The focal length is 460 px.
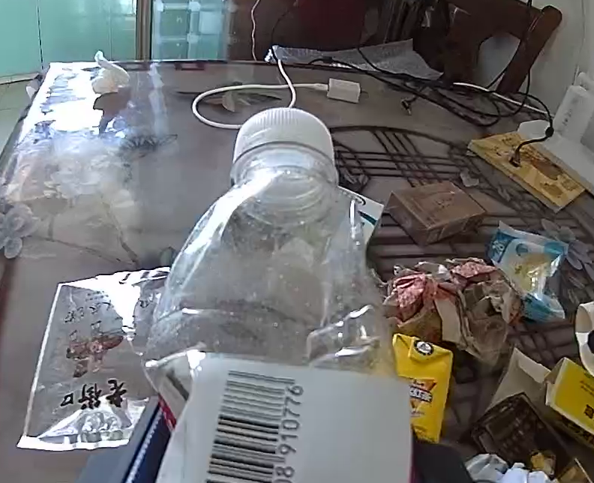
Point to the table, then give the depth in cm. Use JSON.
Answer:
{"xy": [99, 171], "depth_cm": 41.9}

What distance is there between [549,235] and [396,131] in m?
0.23

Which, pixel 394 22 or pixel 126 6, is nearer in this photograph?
pixel 394 22

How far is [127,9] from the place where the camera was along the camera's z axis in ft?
7.18

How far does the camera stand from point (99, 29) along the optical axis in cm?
221.2

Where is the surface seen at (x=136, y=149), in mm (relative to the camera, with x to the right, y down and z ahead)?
(-165, -98, 455)

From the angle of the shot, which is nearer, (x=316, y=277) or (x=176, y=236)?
(x=316, y=277)

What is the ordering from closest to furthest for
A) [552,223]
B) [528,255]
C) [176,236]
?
[176,236]
[528,255]
[552,223]

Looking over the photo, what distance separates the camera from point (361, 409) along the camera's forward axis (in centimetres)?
8.0

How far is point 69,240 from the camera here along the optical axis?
0.34 metres

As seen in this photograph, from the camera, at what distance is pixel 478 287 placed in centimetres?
29.8

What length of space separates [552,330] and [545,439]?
0.456ft

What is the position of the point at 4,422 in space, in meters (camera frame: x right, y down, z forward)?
(-0.177, 0.105, 0.223)

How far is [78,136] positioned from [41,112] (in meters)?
0.09

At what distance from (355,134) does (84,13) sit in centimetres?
227.9

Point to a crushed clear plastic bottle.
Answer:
(271,387)

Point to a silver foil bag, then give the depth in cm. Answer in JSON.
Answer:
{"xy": [83, 365], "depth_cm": 24.2}

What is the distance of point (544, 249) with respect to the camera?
39.7cm

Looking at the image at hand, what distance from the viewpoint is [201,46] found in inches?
45.75

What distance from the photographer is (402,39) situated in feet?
3.71
